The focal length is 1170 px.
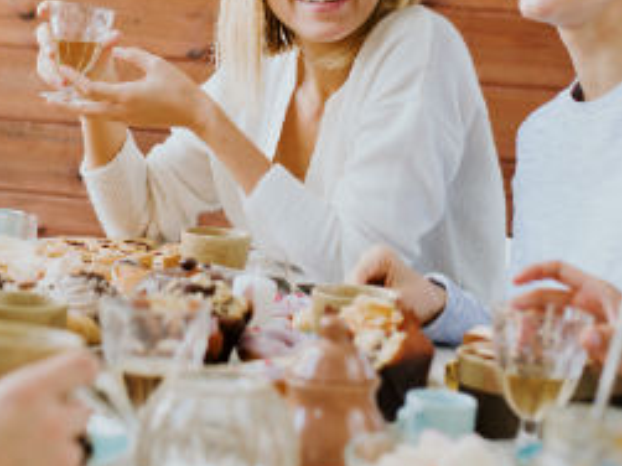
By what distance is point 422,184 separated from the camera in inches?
82.4

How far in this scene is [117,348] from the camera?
104 centimetres

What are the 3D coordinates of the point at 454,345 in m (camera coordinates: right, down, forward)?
(0.20, 0.15, 1.67)

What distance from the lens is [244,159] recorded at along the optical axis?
208 centimetres

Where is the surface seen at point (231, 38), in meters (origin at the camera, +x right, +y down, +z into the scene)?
(-0.17, -0.42, 2.51)

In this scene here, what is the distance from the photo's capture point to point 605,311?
129 centimetres

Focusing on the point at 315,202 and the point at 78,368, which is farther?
the point at 315,202

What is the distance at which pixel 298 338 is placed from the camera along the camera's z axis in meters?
1.34

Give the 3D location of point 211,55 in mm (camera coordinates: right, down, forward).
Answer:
(-300, -535, 3490)

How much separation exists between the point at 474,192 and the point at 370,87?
0.95 ft

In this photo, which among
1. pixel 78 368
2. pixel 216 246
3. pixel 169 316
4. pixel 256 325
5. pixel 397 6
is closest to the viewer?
pixel 78 368

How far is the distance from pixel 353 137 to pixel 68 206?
5.30ft

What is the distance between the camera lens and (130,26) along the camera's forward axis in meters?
3.51

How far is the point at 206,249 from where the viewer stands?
1.74 m

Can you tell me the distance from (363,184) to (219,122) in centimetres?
28

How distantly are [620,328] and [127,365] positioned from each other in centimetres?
42

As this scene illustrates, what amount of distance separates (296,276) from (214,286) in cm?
68

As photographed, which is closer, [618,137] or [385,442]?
[385,442]

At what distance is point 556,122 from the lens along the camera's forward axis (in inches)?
84.6

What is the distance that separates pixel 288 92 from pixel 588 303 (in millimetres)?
1306

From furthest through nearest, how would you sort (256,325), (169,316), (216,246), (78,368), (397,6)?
(397,6)
(216,246)
(256,325)
(169,316)
(78,368)

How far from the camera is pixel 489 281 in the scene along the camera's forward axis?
2.32 metres

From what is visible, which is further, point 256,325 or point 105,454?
point 256,325
